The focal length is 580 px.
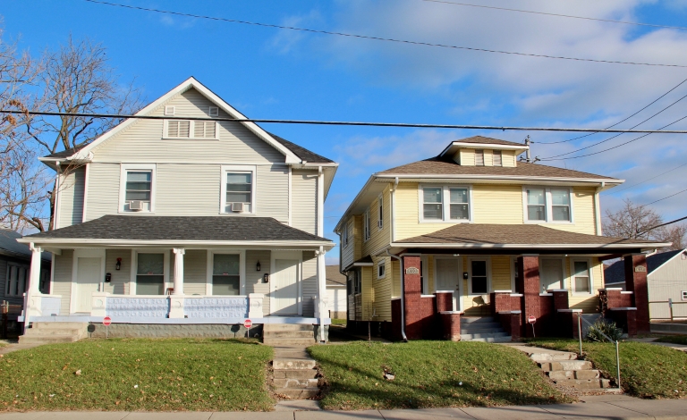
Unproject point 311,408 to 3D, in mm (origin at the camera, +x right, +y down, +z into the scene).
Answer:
(-576, 3609, 10531)

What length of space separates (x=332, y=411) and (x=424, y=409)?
169cm

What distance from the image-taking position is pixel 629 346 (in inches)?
575

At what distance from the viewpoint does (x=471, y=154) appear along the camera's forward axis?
74.4 feet

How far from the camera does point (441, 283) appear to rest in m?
20.8

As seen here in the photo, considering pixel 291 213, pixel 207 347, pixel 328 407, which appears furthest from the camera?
pixel 291 213

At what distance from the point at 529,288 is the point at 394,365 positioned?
8.28 m

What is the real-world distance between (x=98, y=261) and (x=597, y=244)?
54.5ft

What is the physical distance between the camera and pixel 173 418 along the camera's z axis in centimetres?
969

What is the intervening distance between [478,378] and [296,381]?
12.2ft

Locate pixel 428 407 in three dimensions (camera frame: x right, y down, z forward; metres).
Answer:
(1.56, 3.65, 10.70)

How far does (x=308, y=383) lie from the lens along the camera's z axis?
38.4 feet

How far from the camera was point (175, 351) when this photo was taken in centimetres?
1280

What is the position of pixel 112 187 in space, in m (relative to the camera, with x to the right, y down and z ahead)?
(-8.09, -0.80, 20.31)

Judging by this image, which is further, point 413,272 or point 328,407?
point 413,272

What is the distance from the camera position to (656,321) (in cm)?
2970

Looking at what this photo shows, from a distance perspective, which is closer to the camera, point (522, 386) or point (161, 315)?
point (522, 386)

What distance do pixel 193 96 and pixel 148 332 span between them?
8.54 m

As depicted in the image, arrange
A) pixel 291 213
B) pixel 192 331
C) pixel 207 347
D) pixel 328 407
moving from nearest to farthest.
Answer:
pixel 328 407
pixel 207 347
pixel 192 331
pixel 291 213

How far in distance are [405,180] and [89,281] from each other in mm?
11346

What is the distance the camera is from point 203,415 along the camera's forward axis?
996 centimetres

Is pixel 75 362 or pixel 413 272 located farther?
pixel 413 272

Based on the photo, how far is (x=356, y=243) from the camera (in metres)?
28.0
